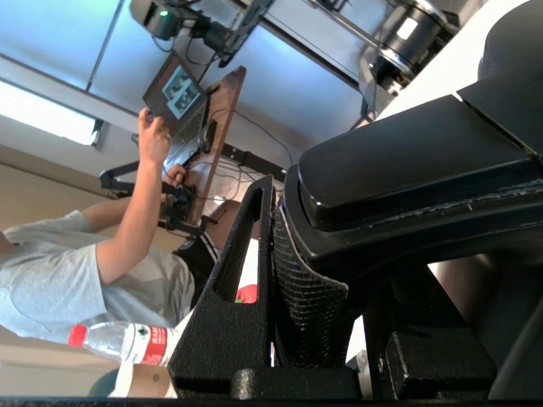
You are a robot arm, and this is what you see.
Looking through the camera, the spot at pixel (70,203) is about 2780 millimetres away.
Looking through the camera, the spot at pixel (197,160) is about 1198 millimetres away.
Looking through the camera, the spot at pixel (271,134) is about 1827 millimetres away.
